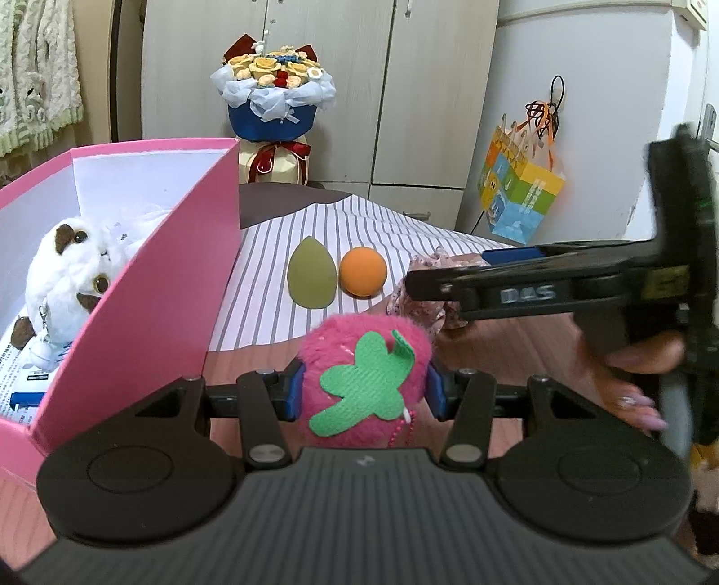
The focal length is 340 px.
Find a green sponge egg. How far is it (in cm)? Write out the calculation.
Location: (310, 269)
Edges: (312, 237), (312, 308)
Size in the image = 308 − 237 = 71 px
True size ≈ 5.6 cm
Depth = focal length × true size / size in the image = 340 × 5.6 / 71 = 26.8 cm
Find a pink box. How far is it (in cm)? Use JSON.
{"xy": [148, 334], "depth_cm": 11.4}
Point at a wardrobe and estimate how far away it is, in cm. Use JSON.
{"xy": [408, 65], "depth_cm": 83.2}
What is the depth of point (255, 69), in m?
0.56
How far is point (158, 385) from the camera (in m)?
0.12
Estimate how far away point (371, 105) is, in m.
0.88
